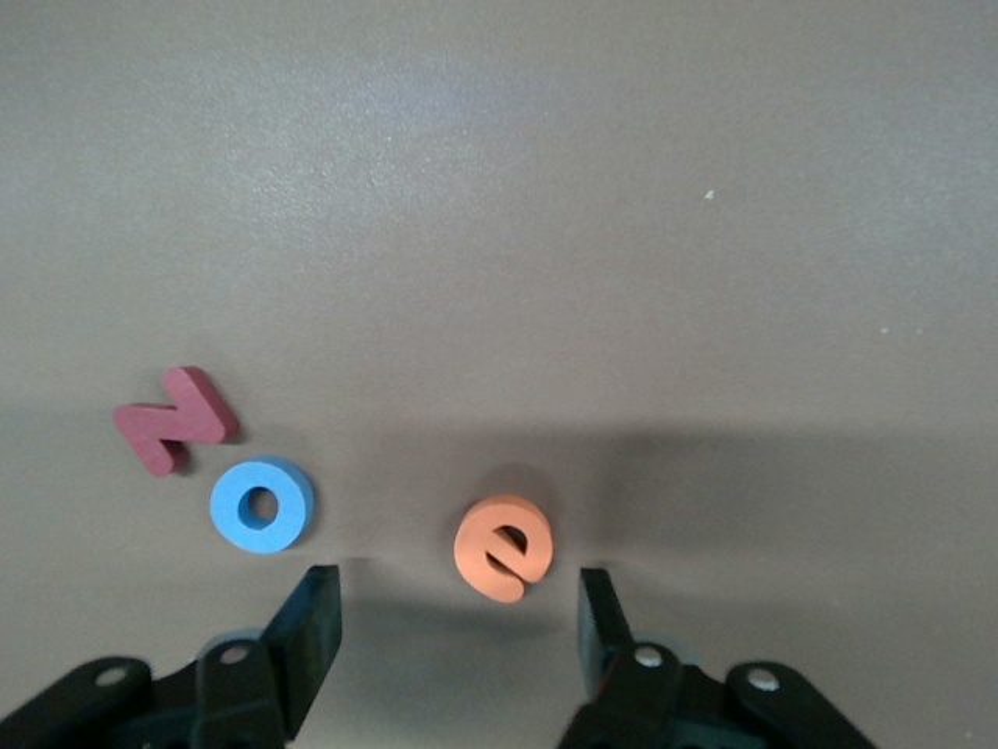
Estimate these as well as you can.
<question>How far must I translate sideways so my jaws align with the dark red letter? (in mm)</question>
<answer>My estimate is 74 millimetres to the left.</answer>
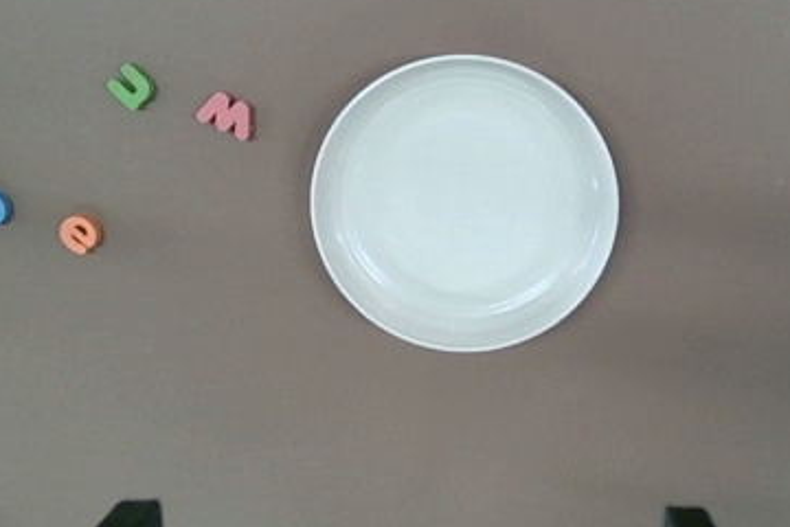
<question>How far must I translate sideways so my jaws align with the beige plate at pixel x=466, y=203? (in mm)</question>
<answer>My estimate is 7 millimetres to the right.</answer>
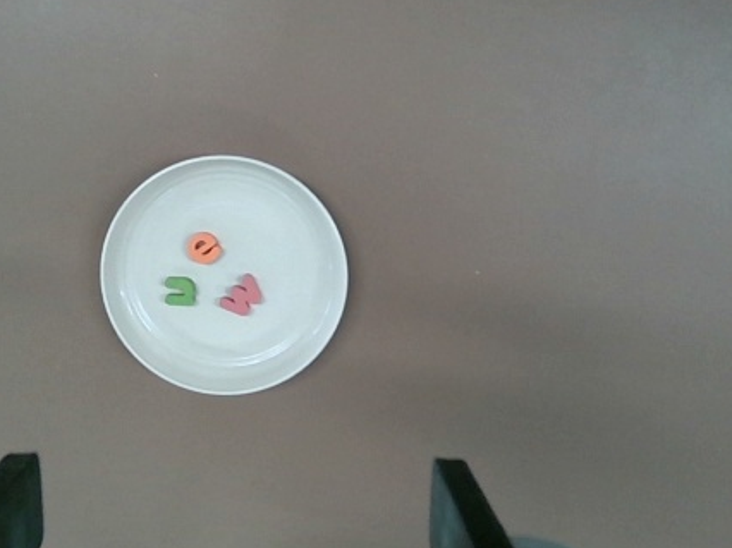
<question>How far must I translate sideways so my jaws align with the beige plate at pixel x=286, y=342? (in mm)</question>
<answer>My estimate is 14 millimetres to the right.</answer>
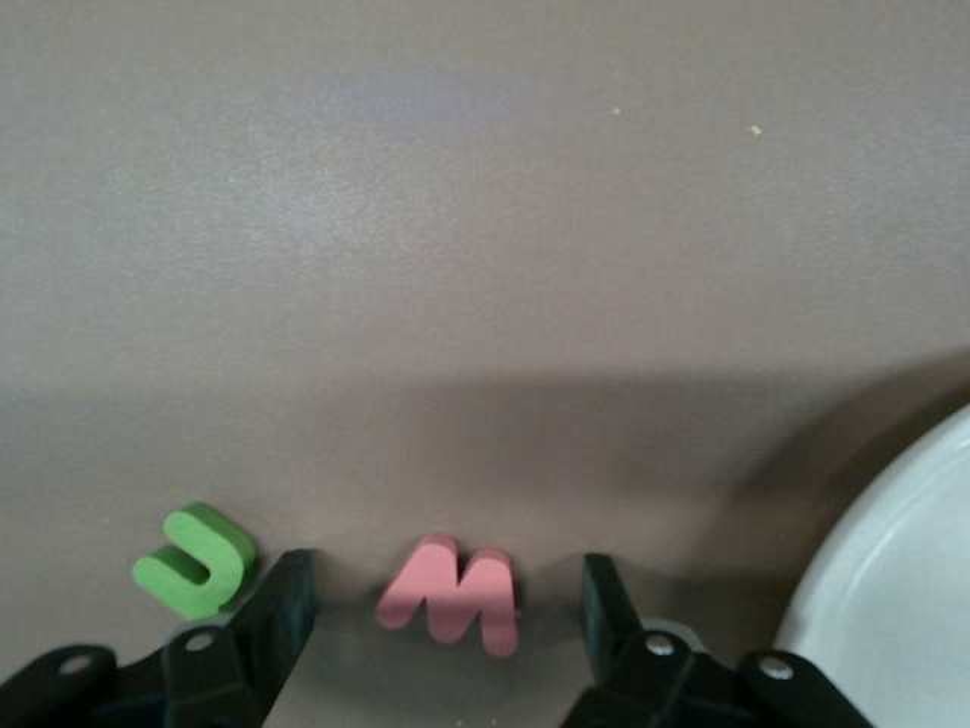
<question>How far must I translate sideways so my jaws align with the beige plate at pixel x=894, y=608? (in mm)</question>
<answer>My estimate is 109 millimetres to the right.</answer>
